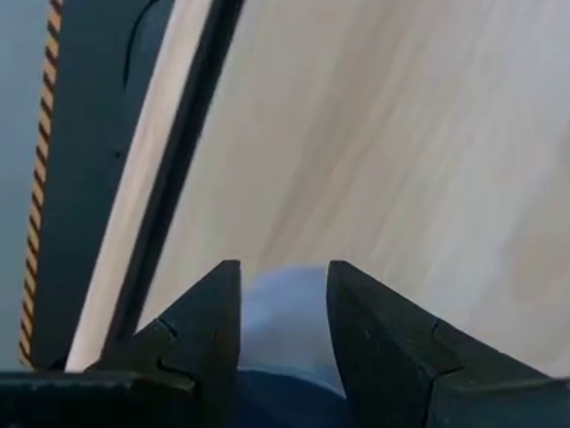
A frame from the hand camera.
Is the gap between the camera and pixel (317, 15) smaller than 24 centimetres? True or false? true
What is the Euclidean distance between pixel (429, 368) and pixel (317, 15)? 143 millimetres
